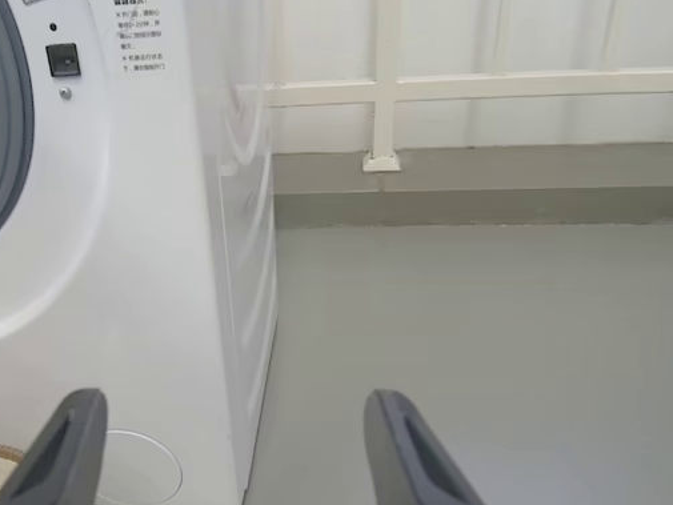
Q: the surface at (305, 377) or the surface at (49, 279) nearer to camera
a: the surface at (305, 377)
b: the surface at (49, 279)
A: b: the surface at (49, 279)
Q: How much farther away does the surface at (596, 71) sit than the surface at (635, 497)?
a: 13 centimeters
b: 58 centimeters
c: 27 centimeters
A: b: 58 centimeters
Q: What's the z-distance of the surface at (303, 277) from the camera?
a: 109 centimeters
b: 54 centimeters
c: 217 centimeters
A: a: 109 centimeters
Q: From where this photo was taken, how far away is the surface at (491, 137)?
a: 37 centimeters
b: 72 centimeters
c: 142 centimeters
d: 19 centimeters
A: c: 142 centimeters
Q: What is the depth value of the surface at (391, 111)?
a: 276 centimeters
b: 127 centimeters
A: b: 127 centimeters
